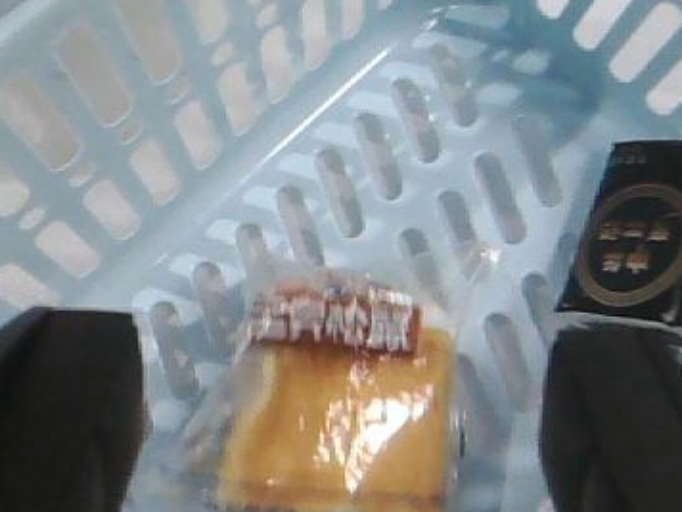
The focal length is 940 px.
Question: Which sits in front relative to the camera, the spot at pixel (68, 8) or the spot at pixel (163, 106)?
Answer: the spot at pixel (68, 8)

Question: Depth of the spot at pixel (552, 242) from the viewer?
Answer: That's 0.369 m.

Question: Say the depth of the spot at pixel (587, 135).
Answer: 0.380 m from the camera.

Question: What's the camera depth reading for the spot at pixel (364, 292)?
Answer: Roughly 0.307 m.

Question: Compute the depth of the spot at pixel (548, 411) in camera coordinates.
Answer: About 0.114 m from the camera.

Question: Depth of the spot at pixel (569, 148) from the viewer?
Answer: Roughly 0.379 m.

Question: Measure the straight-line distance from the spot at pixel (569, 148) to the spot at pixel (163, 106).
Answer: I'd say 0.173 m.

